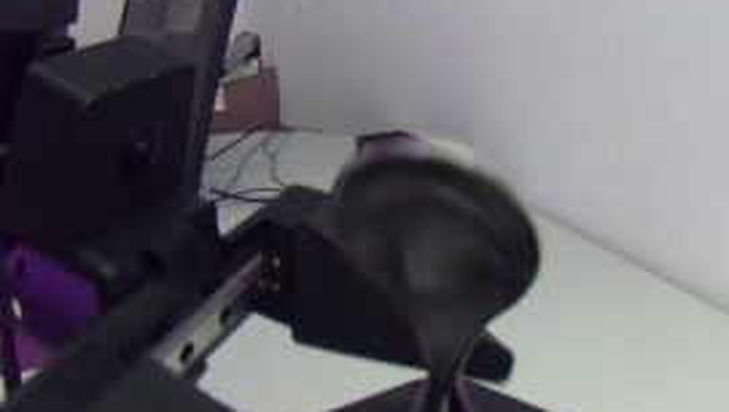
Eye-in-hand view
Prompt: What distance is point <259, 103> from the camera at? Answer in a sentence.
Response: Point <259, 103> sits about 230.0 cm away.

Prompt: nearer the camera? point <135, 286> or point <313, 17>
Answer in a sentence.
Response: Point <135, 286> is nearer the lens.

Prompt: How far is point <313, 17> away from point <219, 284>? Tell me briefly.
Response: Roughly 181.2 cm.

